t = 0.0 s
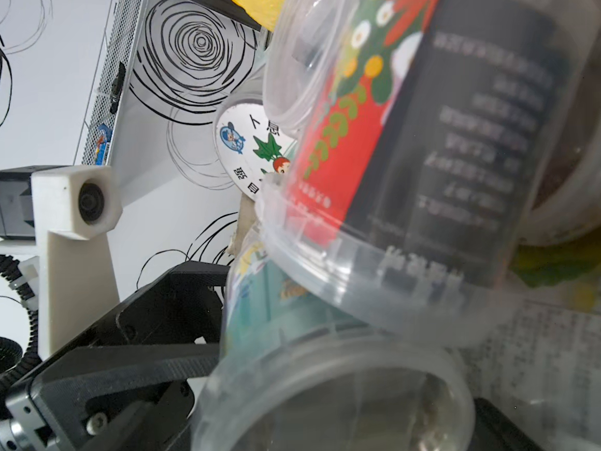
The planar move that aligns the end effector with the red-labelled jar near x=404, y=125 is 1.7 centimetres to the right and 7.4 centimetres up.
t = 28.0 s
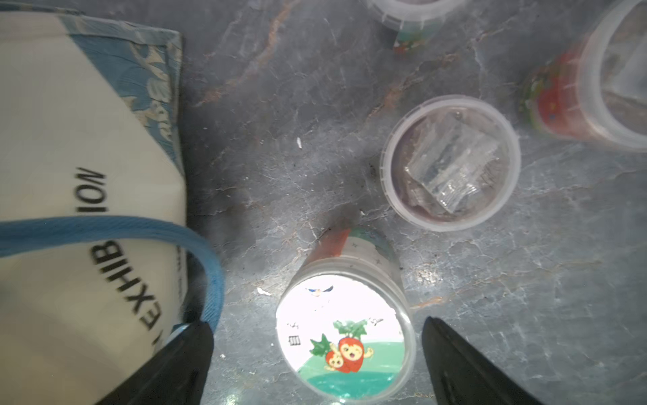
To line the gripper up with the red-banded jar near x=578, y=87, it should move 12.4 centimetres to the right and 8.5 centimetres up.
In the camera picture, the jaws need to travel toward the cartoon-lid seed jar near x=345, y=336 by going down.
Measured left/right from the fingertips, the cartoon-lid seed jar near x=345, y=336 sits 1.6 centimetres to the right.
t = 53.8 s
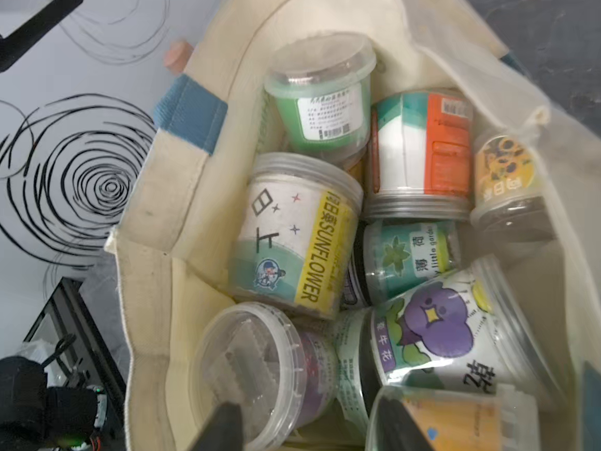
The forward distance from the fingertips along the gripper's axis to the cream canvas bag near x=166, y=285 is 8.6 centimetres.
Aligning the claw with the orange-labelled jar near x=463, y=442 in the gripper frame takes 6.1 centimetres to the right and 4.9 centimetres down.
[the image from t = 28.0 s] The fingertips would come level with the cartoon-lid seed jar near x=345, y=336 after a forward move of 2.2 centimetres.
